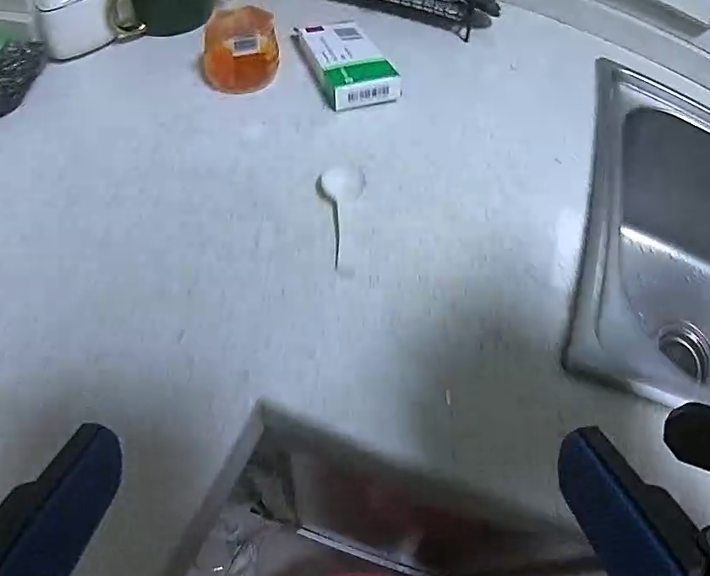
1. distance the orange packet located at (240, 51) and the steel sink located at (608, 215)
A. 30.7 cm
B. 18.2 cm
A.
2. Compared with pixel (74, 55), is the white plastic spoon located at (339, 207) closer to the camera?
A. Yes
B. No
A.
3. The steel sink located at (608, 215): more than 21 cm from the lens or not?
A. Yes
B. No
A.
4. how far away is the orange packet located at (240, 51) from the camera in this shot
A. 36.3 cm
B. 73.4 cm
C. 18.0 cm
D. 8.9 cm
A.
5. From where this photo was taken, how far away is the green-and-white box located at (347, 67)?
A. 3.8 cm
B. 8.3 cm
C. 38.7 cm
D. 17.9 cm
C.
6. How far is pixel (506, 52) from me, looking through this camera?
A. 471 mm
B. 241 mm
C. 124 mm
A.
